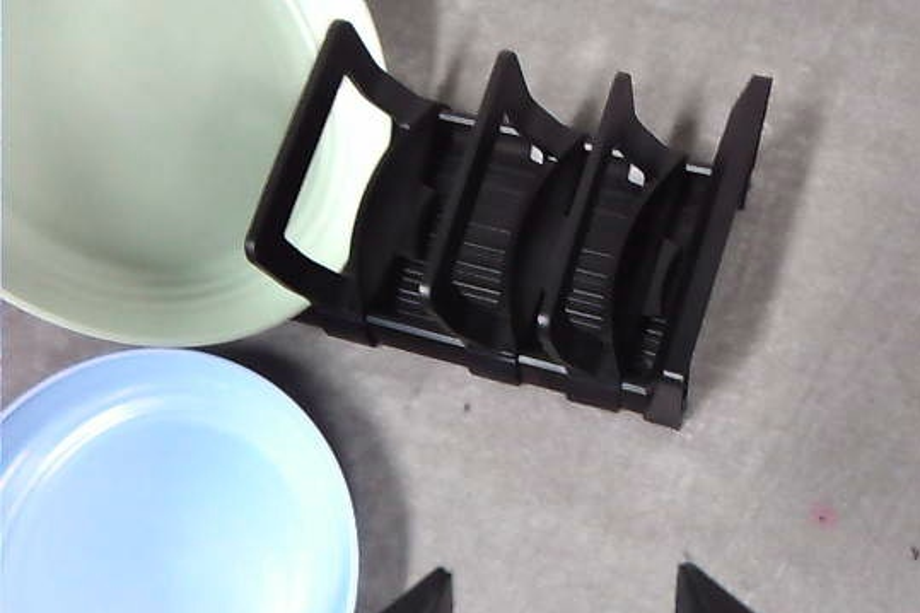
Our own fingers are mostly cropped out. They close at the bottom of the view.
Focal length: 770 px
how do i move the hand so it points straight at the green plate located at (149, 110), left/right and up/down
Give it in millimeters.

170 to the left, 71 up

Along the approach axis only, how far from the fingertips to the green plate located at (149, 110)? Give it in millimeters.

239

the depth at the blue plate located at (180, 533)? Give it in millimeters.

342

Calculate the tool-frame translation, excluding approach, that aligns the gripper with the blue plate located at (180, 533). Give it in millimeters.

168 to the left, 103 down

